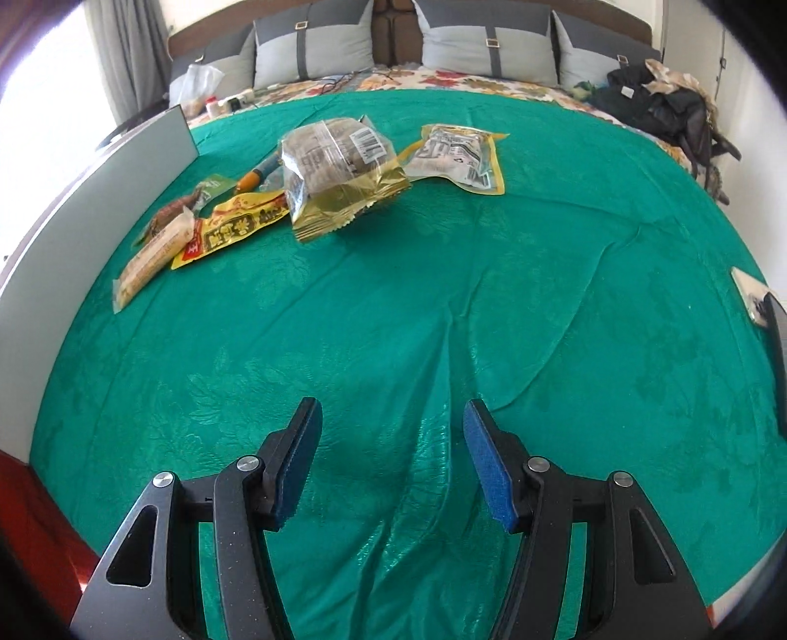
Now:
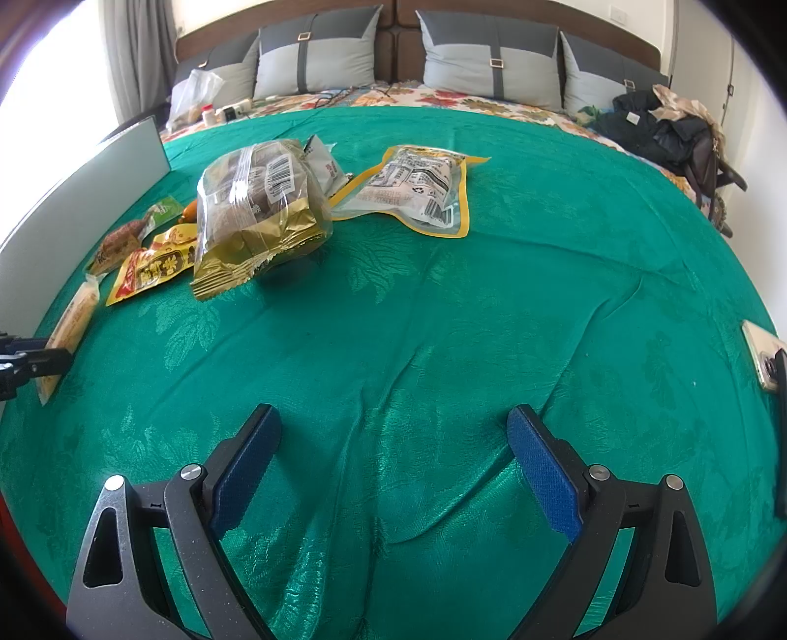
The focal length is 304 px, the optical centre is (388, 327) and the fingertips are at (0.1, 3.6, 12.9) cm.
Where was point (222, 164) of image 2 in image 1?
[295, 136]
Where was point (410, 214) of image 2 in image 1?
[457, 179]
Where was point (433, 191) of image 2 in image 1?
[470, 161]
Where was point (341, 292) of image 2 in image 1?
[412, 237]
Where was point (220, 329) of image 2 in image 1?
[312, 270]
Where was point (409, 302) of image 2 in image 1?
[469, 241]
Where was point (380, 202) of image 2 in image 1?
[429, 169]
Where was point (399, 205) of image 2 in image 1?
[446, 172]
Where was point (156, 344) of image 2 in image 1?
[243, 291]
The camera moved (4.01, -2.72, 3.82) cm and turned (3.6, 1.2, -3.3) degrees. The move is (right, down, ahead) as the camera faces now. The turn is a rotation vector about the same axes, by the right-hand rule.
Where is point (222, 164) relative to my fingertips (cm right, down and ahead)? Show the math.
In image 1: (295, 136)
Lens distortion: too large to triangulate
Estimated depth: about 13.5 cm
Right of the camera: about -9.4 cm
Down from the camera: about -9.2 cm
Offset = (right, down, depth) - fingertips = (-9.4, -9.2, 13.5) - (0.1, 3.6, 12.9) = (-9.5, -12.8, 0.6) cm
Is that point where the fingertips would close? no
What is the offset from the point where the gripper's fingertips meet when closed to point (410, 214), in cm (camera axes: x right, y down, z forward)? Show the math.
In image 1: (457, 179)
Lens distortion: too large to triangulate
Estimated depth: about 17.6 cm
Right of the camera: about 1.4 cm
Down from the camera: about -6.9 cm
Offset = (right, down, depth) - fingertips = (1.4, -6.9, 17.6) - (0.1, 3.6, 12.9) = (1.3, -10.5, 4.7) cm
Is that point where the fingertips would close? no
